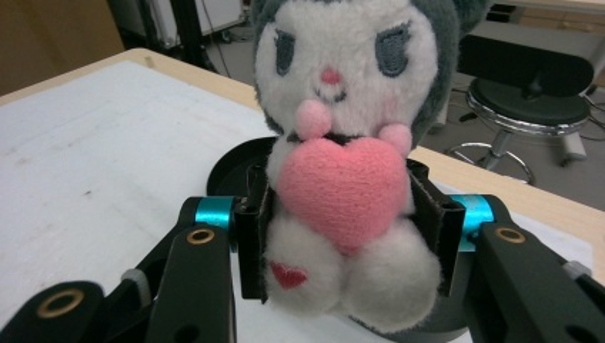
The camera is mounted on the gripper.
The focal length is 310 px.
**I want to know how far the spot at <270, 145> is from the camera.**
39.0 cm

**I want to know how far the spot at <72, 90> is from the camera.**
54.1 cm

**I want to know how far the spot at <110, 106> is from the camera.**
49.9 cm

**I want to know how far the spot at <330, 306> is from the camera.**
7.4 cm

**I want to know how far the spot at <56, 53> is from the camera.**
163.8 cm

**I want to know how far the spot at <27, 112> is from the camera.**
49.0 cm

